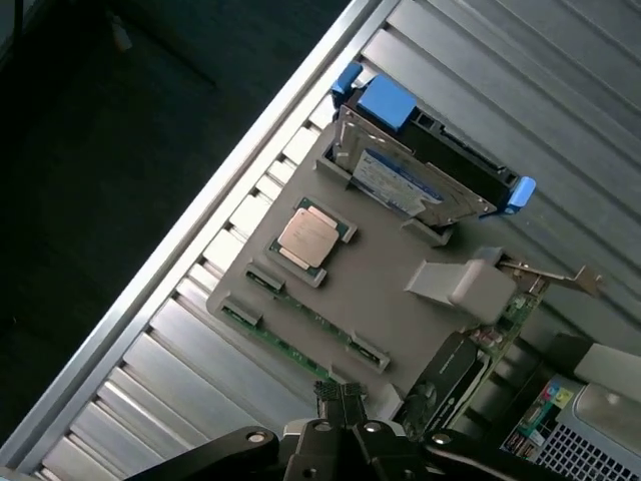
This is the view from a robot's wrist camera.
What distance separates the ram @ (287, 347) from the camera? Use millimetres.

~340 mm

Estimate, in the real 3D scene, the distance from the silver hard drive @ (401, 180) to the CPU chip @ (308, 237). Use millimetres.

~110 mm

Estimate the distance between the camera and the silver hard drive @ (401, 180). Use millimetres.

~259 mm

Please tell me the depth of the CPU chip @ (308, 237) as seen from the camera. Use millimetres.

~342 mm

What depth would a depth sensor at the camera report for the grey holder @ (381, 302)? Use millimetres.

~354 mm

